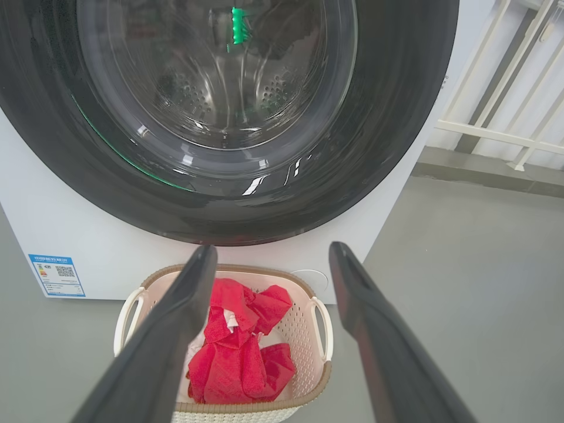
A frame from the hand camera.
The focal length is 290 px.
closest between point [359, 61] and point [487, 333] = point [359, 61]
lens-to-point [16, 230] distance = 16 inches
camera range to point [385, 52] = 13 inches
